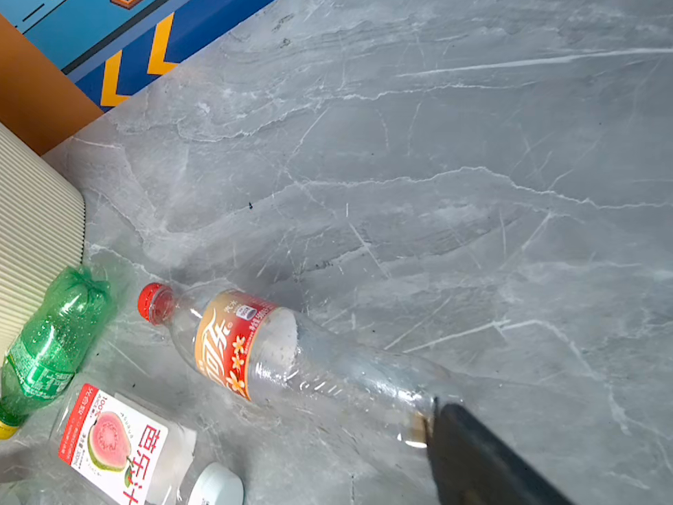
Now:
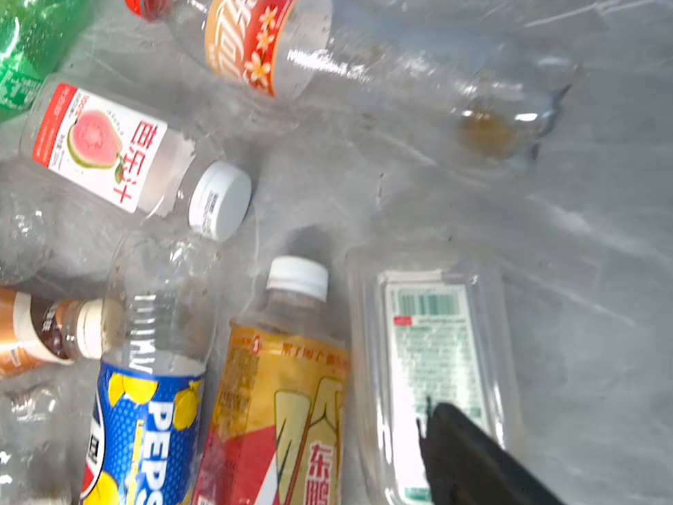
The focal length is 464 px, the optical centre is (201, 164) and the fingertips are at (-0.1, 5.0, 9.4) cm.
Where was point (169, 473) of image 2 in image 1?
out of view
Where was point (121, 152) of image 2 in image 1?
[131, 456]
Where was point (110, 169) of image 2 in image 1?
[121, 472]
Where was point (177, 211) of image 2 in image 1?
out of view
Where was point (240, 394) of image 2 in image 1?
out of view
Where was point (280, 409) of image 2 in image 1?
out of view
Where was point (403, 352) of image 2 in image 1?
out of view
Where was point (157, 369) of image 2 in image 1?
out of view
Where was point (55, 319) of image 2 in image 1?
out of view
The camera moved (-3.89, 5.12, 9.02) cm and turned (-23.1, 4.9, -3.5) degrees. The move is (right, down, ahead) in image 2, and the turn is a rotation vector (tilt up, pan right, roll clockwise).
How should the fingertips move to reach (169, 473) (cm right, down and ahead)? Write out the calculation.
Match in image 1: out of view, so can't triangulate
Depth ≈ 22.2 cm
Right of the camera ≈ -1.5 cm
Down from the camera ≈ 13.9 cm
From the fingertips = (right, down, depth) − fingertips = (-1.5, 13.9, 22.2) − (-0.1, 5.0, 9.4) = (-1.4, 8.9, 12.8) cm
Between the fingers? no
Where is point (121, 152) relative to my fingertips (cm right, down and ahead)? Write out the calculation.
Match in image 1: (131, 456)
Lens distortion: small, but non-square pixels can throw off triangulation
Depth ≈ 27.1 cm
Right of the camera = (x − centre x) × depth / focal length = (121 − 201) × 27.1 / 464 = -4.7 cm
Down from the camera = (y − centre y) × depth / focal length = (152 − 164) × 27.1 / 464 = -0.7 cm
From the fingertips = (right, down, depth) − fingertips = (-4.7, -0.7, 27.1) − (-0.1, 5.0, 9.4) = (-4.6, -5.7, 17.7) cm
Between the fingers? no
